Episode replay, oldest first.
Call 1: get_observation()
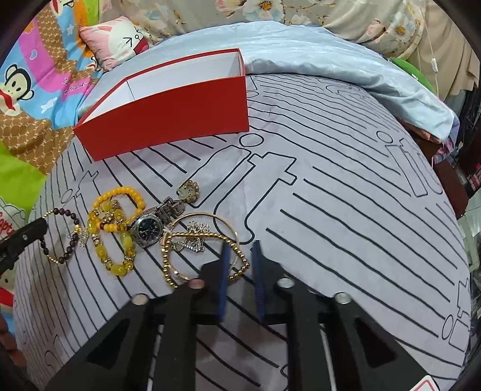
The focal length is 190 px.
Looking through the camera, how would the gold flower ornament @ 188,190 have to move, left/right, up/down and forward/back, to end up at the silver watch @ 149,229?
2.8cm left, 3.1cm down, 2.0cm back
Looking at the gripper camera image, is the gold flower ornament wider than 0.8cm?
yep
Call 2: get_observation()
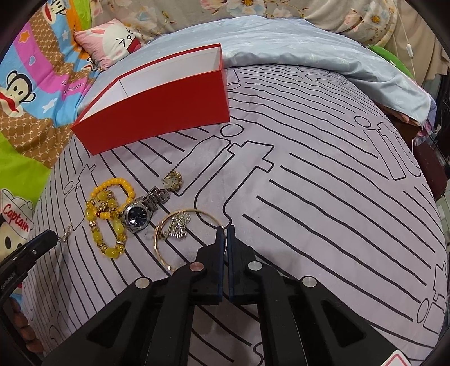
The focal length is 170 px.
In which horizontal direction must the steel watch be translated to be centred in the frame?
right
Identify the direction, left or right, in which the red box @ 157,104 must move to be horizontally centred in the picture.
right
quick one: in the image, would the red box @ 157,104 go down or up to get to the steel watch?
down
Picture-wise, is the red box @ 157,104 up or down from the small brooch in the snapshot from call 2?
up
